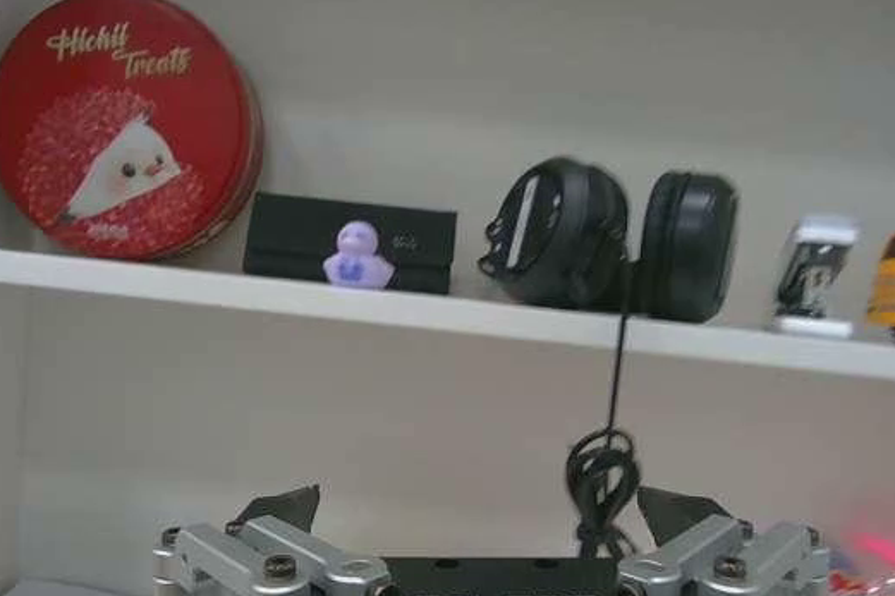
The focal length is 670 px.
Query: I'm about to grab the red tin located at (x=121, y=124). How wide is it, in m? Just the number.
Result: 0.222
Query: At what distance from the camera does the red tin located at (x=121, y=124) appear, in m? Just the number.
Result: 0.541
